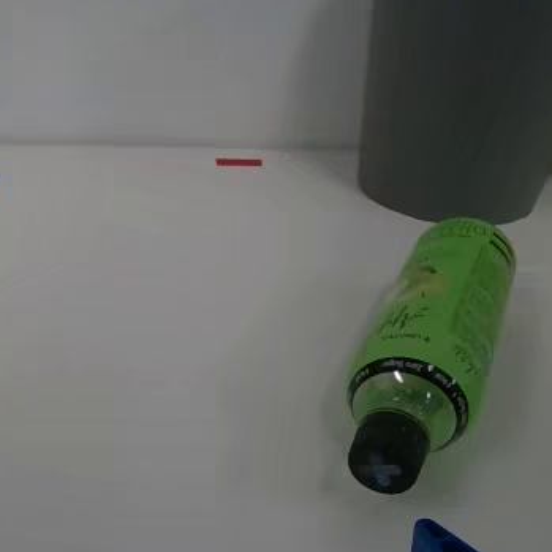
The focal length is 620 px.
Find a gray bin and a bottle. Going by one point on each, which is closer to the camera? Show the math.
Gray bin: at (465, 49), depth ≈ 43.4 cm
Bottle: at (437, 325), depth ≈ 29.2 cm
Compare the depths: 29.2 < 43.4
Closer to the camera: bottle
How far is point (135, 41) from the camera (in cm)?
59.2
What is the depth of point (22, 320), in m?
0.401
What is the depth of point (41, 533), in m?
0.273
